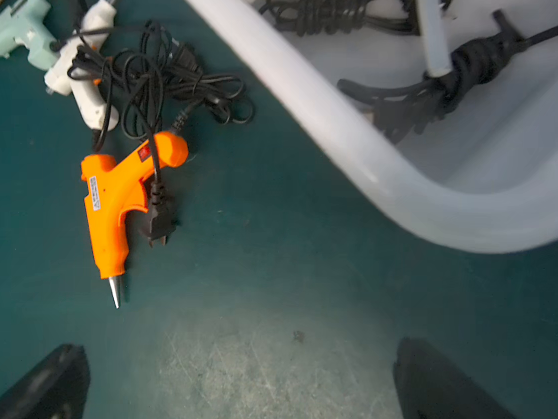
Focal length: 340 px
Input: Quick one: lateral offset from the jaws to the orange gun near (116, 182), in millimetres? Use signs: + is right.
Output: -106
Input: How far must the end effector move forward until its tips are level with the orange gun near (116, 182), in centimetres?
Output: 19.8
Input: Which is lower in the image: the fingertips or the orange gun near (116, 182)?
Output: the fingertips
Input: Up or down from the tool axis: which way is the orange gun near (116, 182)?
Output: down
